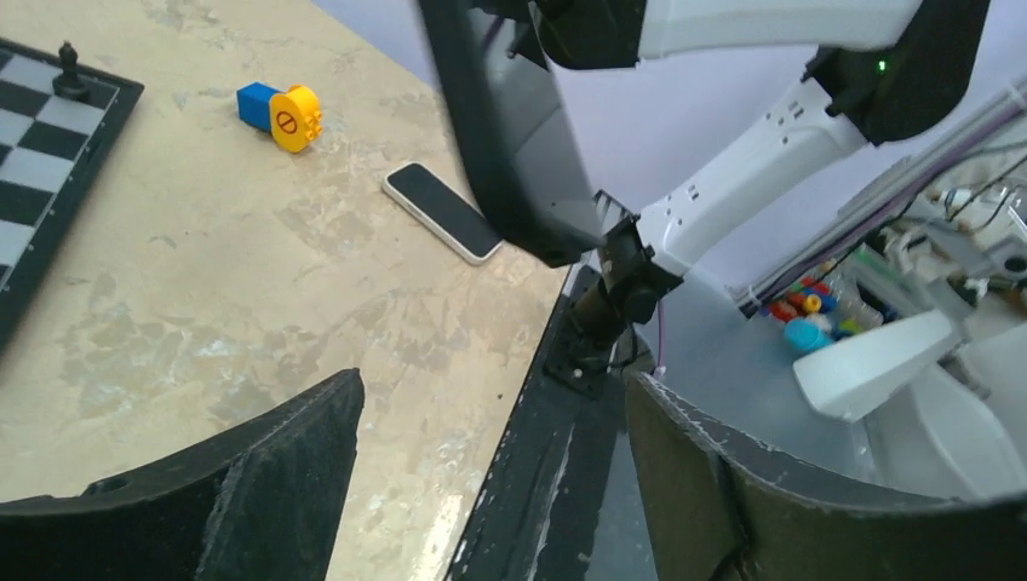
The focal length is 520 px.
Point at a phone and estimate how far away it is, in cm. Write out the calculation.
Location: (412, 184)
Opposite edges: (394, 170), (492, 253)
Apparent size = sqrt((492 - 394)^2 + (253 - 170)^2) = 128 px
Physical size ≈ 15.2 cm
Depth = focal length * physical size / apparent size = 520 * 15.2 / 128 = 61.8 cm
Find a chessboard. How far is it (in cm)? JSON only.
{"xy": [58, 132], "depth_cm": 41.6}
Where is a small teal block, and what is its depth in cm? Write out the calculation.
Location: (254, 96)
Opposite edges: (250, 124), (260, 84)
Apparent size = sqrt((260 - 250)^2 + (124 - 84)^2) = 41 px
Physical size ≈ 4.2 cm
Depth = focal length * physical size / apparent size = 520 * 4.2 / 41 = 53.3 cm
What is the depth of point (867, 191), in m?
0.70
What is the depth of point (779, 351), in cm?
82.9
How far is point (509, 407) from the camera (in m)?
0.51
